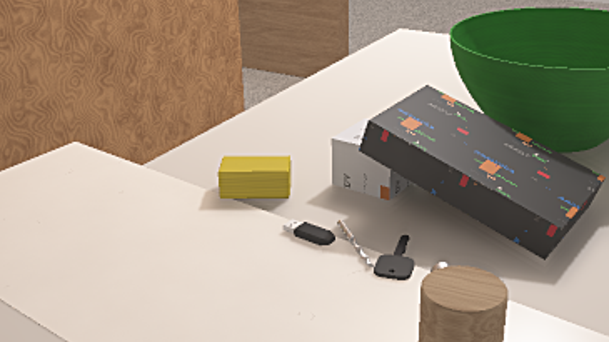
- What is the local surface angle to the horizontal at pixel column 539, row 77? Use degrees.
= 80
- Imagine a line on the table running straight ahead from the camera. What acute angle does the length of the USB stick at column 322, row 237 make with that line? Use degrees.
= 51
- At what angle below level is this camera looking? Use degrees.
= 25
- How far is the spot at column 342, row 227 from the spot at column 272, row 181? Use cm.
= 8.3
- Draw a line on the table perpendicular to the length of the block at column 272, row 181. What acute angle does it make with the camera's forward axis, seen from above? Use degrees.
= 2
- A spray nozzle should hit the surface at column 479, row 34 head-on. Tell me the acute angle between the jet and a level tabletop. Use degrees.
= 16
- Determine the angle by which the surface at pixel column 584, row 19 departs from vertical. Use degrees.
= 11
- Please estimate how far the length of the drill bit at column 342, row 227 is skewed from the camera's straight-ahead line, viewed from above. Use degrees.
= 16
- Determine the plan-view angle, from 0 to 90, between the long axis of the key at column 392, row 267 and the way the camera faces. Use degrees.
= 18
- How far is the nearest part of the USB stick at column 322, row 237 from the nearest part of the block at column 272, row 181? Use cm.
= 4.6
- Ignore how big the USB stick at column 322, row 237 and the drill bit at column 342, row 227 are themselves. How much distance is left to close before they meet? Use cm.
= 0.9
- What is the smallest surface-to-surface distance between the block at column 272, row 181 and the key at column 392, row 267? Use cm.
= 11.1
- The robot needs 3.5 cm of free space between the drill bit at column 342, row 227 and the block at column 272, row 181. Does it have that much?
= yes
